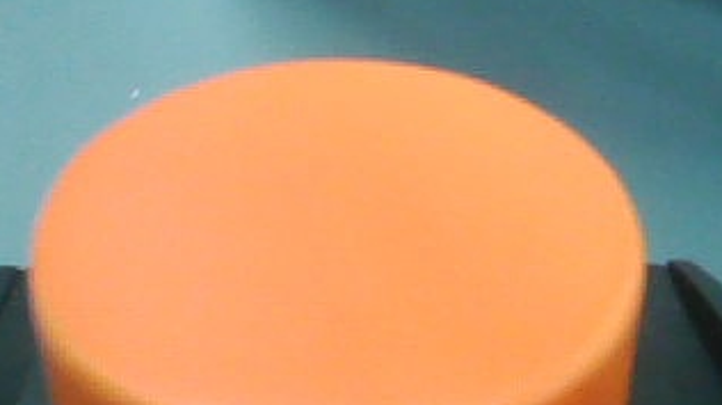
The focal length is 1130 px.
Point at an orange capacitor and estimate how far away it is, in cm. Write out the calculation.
Position in the image: (337, 335)
Edge pixels: (42, 345), (636, 345)
Apparent size = 636 - 42 = 594 px
Real size ≈ 4.1 cm
Depth = focal length * real size / apparent size = 1130 * 4.1 / 594 = 7.8 cm
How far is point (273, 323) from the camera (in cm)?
7.5
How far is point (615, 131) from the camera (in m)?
1.295
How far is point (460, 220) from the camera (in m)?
0.083
